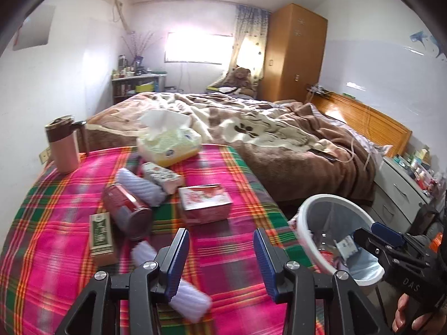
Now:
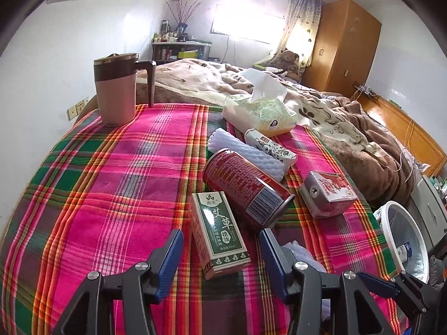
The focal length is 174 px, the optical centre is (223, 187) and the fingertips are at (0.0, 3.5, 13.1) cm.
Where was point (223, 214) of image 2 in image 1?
[104, 225]
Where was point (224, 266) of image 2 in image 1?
[96, 253]
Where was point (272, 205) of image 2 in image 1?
[125, 217]
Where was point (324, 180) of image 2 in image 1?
[192, 193]
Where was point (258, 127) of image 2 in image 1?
[156, 159]
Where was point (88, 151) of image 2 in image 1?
[48, 195]
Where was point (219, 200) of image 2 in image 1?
[103, 217]
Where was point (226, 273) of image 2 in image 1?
[104, 261]
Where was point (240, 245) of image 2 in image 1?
[108, 242]
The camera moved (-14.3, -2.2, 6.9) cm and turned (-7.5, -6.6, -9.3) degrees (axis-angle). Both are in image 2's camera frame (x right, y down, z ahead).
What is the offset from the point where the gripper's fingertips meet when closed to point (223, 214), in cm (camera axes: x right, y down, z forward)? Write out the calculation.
Match in image 1: (104, 225)
Lens distortion: too large to triangulate
Estimated depth ≈ 14.2 cm
Right of the camera = (x - centre x) * depth / focal length = (223 - 223) * 14.2 / 174 = 0.0 cm
Down from the camera = (y - centre y) * depth / focal length = (214 - 187) * 14.2 / 174 = 2.2 cm
Offset = (right, down, depth) - fingertips = (0.0, 2.2, 14.2) - (0.0, 3.5, 13.1) = (0.0, -1.3, 1.1) cm
Between the fingers? maybe
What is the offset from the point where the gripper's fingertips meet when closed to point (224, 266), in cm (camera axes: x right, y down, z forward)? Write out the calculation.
Match in image 1: (96, 253)
Lens distortion: too large to triangulate
Estimated depth ≈ 11.2 cm
Right of the camera ≈ 0.1 cm
Down from the camera ≈ 5.5 cm
Offset = (right, down, depth) - fingertips = (0.1, 5.5, 11.2) - (0.0, 3.5, 13.1) = (0.1, 2.0, -1.9) cm
Between the fingers? maybe
